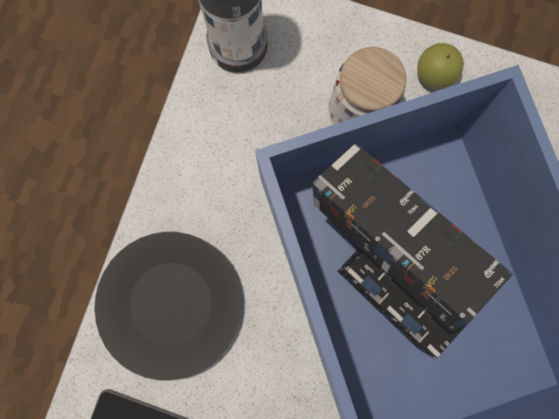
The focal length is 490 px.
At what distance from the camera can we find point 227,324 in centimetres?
64.3

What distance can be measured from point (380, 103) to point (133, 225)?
1.207 ft

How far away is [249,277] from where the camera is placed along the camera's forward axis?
66.6cm

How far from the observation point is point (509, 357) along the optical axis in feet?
2.137

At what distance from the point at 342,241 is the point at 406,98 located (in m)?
0.227

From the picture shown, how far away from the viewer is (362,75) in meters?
0.579

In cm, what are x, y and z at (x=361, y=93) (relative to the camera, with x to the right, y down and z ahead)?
(9.7, -13.8, 57.6)

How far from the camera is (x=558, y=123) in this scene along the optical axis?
694 millimetres

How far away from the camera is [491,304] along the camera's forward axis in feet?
2.165

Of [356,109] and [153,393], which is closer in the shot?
[356,109]

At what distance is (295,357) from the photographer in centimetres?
65.3

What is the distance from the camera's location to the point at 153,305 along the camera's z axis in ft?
2.156

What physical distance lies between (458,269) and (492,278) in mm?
32

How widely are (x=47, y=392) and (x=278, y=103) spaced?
1350mm

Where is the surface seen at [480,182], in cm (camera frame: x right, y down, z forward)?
(27.9, -3.7, 67.6)

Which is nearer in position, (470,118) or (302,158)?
(302,158)

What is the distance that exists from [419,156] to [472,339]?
0.259m

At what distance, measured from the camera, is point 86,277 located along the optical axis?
5.246 feet

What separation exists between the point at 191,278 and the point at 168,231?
7.3cm

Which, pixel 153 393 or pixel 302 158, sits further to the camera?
pixel 153 393

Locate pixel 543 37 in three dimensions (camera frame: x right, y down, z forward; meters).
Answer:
(0.926, -0.603, 1.705)
